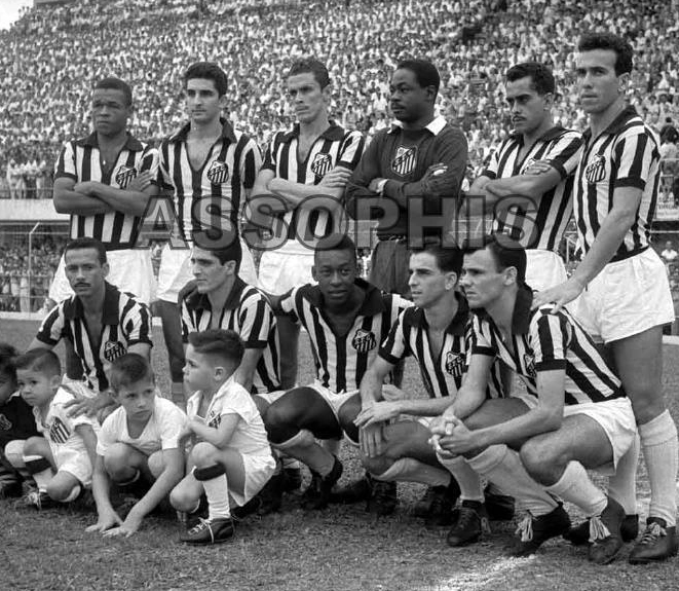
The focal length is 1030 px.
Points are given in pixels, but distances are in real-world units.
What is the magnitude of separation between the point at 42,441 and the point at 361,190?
83.0 inches

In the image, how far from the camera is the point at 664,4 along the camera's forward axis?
26.5m

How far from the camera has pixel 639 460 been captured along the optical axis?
6560mm

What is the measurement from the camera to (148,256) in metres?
6.75

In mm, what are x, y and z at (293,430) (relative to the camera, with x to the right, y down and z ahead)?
(-230, 670, 5132)

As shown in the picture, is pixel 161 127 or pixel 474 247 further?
pixel 161 127

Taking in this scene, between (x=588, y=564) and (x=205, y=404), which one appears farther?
(x=205, y=404)

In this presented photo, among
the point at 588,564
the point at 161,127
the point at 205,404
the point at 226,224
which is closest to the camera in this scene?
the point at 588,564

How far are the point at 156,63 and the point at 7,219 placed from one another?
33.8 feet

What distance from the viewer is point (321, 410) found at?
17.1ft

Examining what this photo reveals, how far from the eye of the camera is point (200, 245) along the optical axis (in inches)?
231

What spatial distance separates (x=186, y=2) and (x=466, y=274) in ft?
131

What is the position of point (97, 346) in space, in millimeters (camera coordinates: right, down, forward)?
(-1340, 284, 5692)

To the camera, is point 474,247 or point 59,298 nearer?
point 474,247

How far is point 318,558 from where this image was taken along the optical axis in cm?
423

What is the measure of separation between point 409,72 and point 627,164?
148cm

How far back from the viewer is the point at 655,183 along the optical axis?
4478 mm

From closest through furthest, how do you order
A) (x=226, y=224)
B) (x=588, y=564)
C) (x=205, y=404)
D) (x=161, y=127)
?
(x=588, y=564) < (x=205, y=404) < (x=226, y=224) < (x=161, y=127)

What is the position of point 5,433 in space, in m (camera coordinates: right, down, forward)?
(-1.75, 0.72, 5.41)

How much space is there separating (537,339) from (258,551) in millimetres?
1467

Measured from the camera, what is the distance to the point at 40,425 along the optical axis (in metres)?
5.41

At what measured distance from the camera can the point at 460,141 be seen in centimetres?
539

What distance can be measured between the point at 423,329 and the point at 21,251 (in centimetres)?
1993
